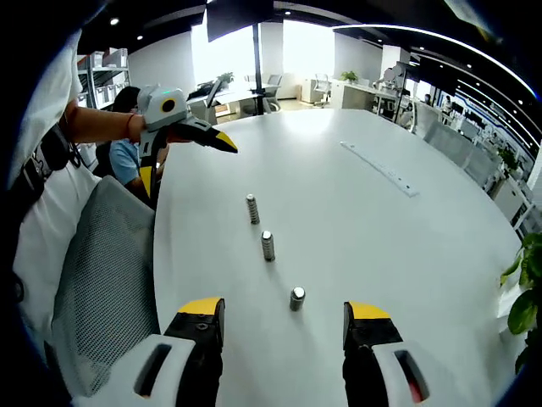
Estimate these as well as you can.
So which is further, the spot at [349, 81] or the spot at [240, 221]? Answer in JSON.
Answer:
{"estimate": "spot at [349, 81]"}
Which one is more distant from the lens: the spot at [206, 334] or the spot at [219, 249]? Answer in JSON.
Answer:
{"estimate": "spot at [219, 249]"}
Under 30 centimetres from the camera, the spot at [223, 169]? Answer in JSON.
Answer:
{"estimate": false}
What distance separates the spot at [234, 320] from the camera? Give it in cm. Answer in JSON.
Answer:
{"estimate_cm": 20.0}
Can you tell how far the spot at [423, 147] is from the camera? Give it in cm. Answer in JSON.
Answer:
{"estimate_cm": 60.6}
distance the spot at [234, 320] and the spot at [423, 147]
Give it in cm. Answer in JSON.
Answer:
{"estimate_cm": 97.9}
